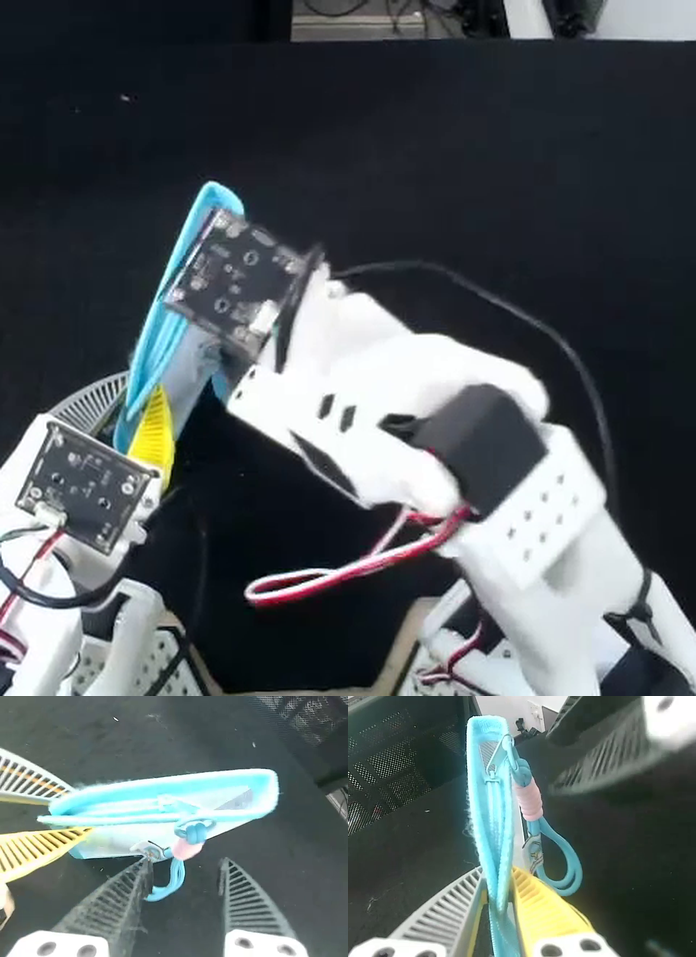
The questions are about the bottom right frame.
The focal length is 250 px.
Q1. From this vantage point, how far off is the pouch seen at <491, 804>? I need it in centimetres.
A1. about 13.6 cm

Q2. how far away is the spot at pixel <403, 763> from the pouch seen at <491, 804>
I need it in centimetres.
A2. about 61.6 cm

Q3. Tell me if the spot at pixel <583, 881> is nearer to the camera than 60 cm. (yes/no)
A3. yes

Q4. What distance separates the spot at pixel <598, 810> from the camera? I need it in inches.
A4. about 15.0 in

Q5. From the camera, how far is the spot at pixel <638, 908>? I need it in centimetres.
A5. about 26.9 cm

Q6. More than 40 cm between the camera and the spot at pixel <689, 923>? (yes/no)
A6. no

